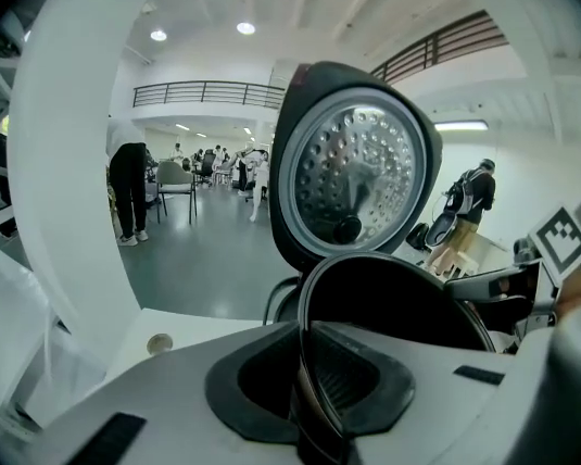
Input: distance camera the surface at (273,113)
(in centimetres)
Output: 458.3 centimetres
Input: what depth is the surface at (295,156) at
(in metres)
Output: 0.163 metres
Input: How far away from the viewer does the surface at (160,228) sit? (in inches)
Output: 72.3 inches
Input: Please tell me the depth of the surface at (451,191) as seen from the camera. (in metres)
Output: 1.341 metres
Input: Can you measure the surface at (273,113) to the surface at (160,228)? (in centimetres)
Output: 473.4 centimetres
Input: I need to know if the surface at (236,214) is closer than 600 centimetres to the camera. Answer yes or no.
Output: yes
